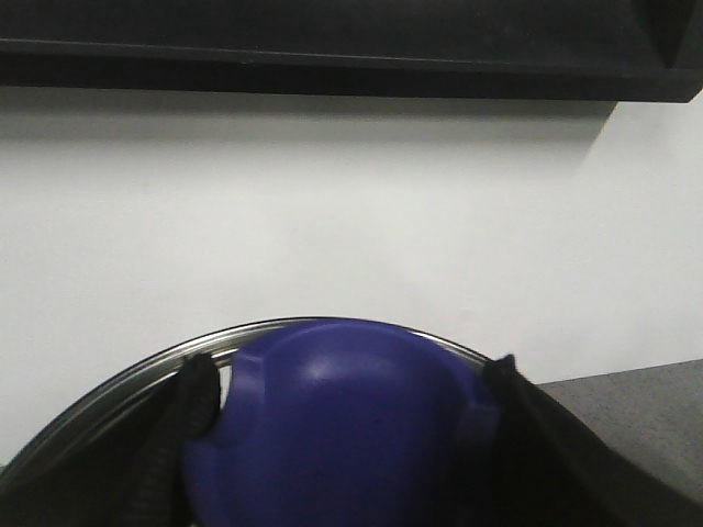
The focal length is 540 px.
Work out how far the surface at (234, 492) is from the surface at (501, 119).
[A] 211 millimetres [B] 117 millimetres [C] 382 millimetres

C

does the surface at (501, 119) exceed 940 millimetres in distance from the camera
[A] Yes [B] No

B

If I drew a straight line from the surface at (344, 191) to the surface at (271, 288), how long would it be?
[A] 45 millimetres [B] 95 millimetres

B

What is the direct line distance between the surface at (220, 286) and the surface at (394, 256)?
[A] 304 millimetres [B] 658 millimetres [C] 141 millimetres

C

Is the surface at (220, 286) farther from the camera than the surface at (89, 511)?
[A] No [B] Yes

B

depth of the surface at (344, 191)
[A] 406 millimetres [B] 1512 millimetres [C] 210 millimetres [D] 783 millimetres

A

